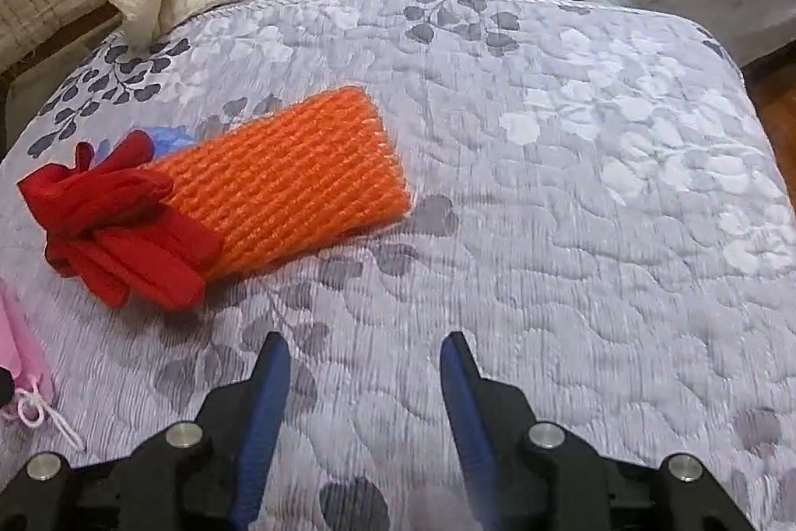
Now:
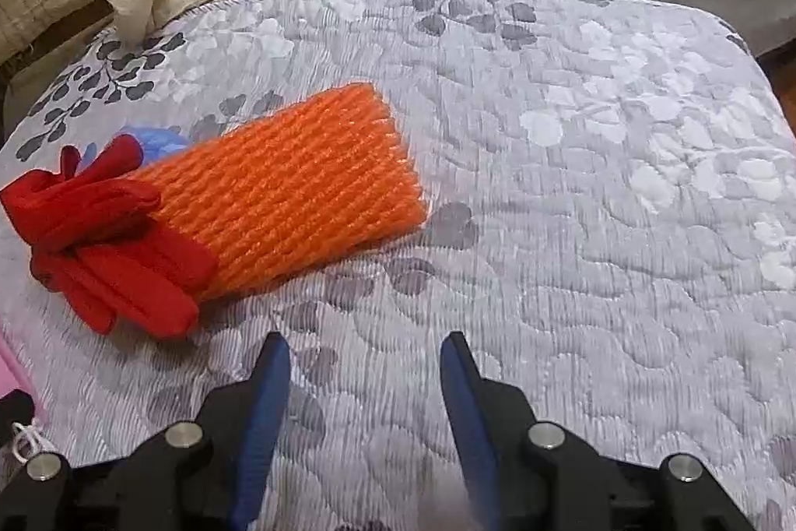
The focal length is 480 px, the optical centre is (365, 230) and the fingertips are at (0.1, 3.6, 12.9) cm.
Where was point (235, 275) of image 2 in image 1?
[237, 256]
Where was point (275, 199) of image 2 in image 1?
[274, 189]
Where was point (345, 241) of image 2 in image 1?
[337, 228]
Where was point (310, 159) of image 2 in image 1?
[306, 153]
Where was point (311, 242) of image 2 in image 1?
[306, 228]
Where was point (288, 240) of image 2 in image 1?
[285, 226]
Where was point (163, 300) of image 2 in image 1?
[174, 276]
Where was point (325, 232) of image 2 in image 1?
[319, 219]
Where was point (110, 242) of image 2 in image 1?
[125, 225]
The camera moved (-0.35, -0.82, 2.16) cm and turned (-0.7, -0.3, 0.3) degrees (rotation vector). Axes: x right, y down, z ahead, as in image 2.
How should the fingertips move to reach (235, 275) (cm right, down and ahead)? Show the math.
Match in image 1: (237, 256)
Lens distortion: small
Without the rotation = (237, 256) rotated by (0.7, 0.3, -0.3) degrees = (240, 251)
Disparity in y = 251 − 275 = -24 px
Pixels from centre = 251 − 230 = 21 px
Depth = (focal length × move down − pixels from centre × move ahead) / disparity = (480 × (-0.82) − 21 × 2.16) / (-24) = (-393.6 − 45.36) / (-24) = -438.96 / (-24) = 18.3 cm
Right of the camera = (x − centre x) × depth / focal length = (235 − 365) × 18.3 / 480 = -5.0 cm
Down from the camera = (y − centre y) × depth / focal length = (275 − 230) × 18.3 / 480 = 1.7 cm
Offset = (right, down, depth) − fingertips = (-5.0, 1.7, 18.3) − (0.1, 3.6, 12.9) = (-5.1, -1.9, 5.4) cm
Would the fingertips close on that exact spot? no
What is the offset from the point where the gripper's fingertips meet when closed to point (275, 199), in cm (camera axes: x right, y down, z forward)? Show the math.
Match in image 1: (274, 189)
Lens distortion: too large to triangulate
Depth by eye ≈ 17.8 cm
Right of the camera = (x − centre x) × depth / focal length = (275 − 365) × 17.8 / 480 = -3.3 cm
Down from the camera = (y − centre y) × depth / focal length = (199 − 230) × 17.8 / 480 = -1.1 cm
Offset = (right, down, depth) − fingertips = (-3.3, -1.1, 17.8) − (0.1, 3.6, 12.9) = (-3.4, -4.7, 4.9) cm
Would the fingertips close on that exact spot? no
